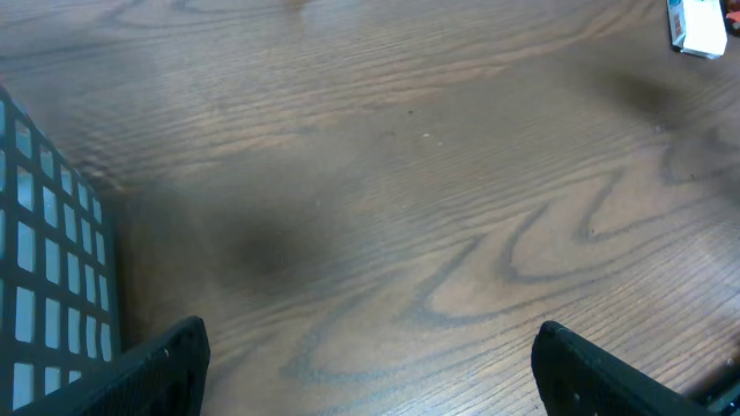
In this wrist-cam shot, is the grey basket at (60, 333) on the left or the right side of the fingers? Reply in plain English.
Pretty sure it's left.

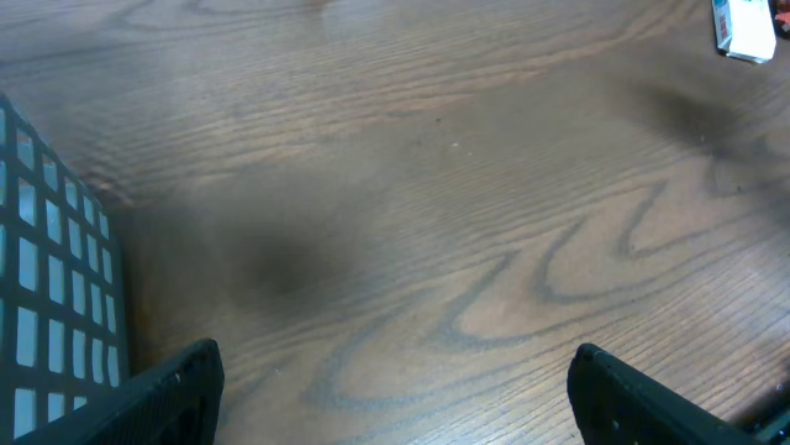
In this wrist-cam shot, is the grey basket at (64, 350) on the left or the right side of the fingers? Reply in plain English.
Pretty sure it's left.

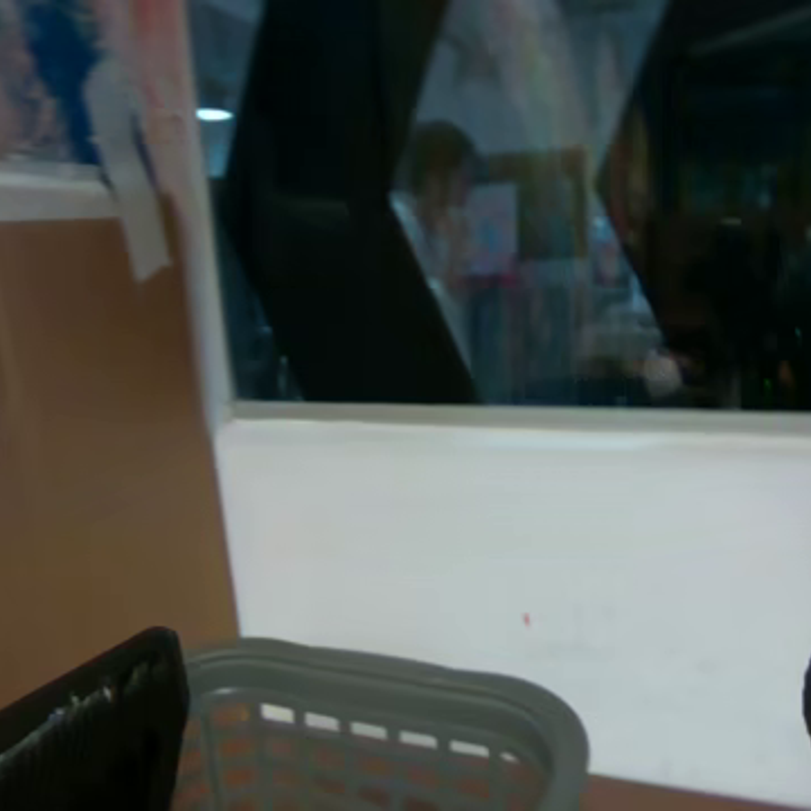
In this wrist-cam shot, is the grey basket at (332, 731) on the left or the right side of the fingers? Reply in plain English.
Pretty sure it's left.

